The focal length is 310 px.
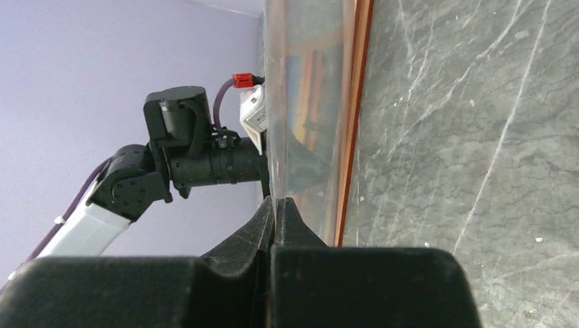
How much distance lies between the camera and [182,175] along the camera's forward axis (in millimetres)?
371

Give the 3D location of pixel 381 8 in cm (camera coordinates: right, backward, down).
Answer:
(10.5, -35.3, -17.7)

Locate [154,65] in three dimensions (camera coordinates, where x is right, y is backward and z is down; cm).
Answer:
(-34.1, -79.3, -25.0)

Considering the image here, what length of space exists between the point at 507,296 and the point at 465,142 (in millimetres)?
116

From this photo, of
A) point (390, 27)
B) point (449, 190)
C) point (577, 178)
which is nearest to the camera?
point (577, 178)

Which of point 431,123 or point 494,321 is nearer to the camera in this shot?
point 494,321

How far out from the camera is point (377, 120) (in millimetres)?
359

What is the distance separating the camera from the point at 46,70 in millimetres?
714

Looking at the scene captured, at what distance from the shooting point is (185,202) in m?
0.82

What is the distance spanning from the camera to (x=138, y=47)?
0.78 meters

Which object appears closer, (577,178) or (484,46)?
(577,178)

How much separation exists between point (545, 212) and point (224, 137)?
305mm

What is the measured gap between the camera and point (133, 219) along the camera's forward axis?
370mm

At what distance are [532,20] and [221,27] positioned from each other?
2.584ft

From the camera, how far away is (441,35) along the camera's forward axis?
0.895 feet

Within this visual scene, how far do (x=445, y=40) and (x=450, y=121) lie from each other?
7.2 centimetres

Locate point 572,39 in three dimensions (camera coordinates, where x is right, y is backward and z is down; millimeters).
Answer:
(168, -182, -74)

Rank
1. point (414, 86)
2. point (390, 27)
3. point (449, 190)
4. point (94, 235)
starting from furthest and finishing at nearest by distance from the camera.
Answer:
point (94, 235) → point (390, 27) → point (414, 86) → point (449, 190)

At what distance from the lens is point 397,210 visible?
1.068 ft

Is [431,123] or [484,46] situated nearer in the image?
[484,46]

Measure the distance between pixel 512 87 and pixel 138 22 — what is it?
833 millimetres

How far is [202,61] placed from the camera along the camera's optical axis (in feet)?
2.74

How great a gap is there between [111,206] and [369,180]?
0.984ft
